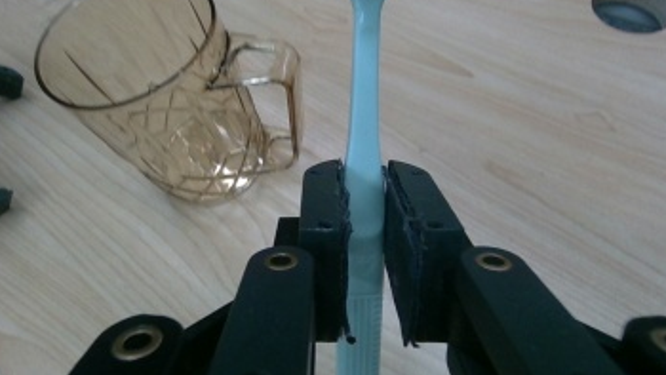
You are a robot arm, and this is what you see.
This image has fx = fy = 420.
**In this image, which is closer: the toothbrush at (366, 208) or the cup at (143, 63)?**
toothbrush

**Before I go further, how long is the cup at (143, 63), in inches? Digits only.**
5.2

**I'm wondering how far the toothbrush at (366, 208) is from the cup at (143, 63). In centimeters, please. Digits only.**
17.2

